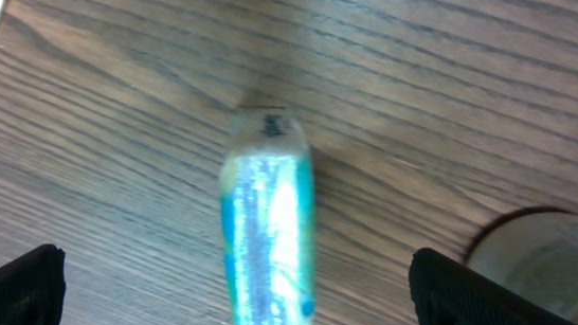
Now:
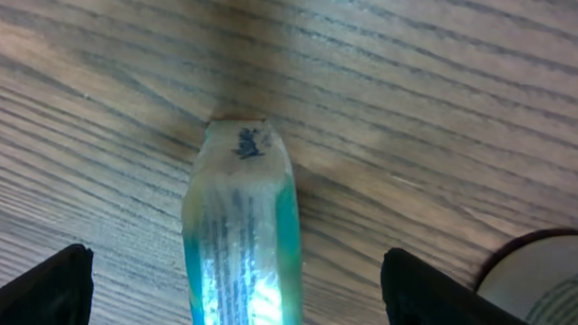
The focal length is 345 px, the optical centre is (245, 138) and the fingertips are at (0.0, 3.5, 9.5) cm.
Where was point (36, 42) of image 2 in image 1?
[93, 41]
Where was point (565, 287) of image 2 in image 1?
[538, 253]
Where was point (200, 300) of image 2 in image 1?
[233, 248]
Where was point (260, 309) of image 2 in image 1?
[281, 258]
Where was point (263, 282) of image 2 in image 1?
[283, 234]
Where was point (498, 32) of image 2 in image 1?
[487, 33]
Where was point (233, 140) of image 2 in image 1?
[259, 123]
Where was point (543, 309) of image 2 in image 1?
[521, 272]
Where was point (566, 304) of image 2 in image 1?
[540, 267]
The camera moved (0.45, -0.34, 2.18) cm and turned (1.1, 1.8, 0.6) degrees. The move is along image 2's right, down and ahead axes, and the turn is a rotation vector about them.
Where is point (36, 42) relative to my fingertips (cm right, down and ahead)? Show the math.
Same point in image 1: (93, 41)
Lens distortion: small
Corrected for the turn = (93, 41) rotated by (-1.1, -1.8, -0.6) degrees = (80, 48)
Parallax in x = 80 - 36 = 44 px
Pixels from centre = 80 - 245 = -165 px
Depth = (focal length * move right - pixels from centre * move ahead) / parallax = (345 * 0.45 - (-165) * 2.18) / 44 = (155.25 - (-359.7)) / 44 = 514.95 / 44 = 11.7 cm
Right of the camera = (x - centre x) * depth / focal length = (36 - 245) * 11.7 / 345 = -7.1 cm
Down from the camera = (y - centre y) * depth / focal length = (42 - 138) * 11.7 / 345 = -3.3 cm
From the fingertips = (right, down, depth) - fingertips = (-7.1, -3.3, 11.7) - (0.0, 3.5, 9.5) = (-7.1, -6.8, 2.2) cm
Between the fingers? no
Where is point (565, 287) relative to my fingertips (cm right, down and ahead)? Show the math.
Same point in image 1: (538, 253)
Lens distortion: small
Corrected for the turn = (538, 253) rotated by (-1.1, -1.8, -0.6) degrees = (523, 254)
Parallax in x = 523 - 565 = -42 px
Pixels from centre = 523 - 245 = 278 px
Depth = (focal length * move right - pixels from centre * move ahead) / parallax = (345 * 0.45 - 278 * 2.18) / (-42) = (155.25 - 606.04) / (-42) = -450.79 / (-42) = 10.7 cm
Right of the camera = (x - centre x) * depth / focal length = (565 - 245) * 10.7 / 345 = 9.9 cm
Down from the camera = (y - centre y) * depth / focal length = (287 - 138) * 10.7 / 345 = 4.6 cm
From the fingertips = (right, down, depth) - fingertips = (9.9, 4.6, 10.7) - (0.0, 3.5, 9.5) = (9.9, 1.1, 1.2) cm
Between the fingers? no
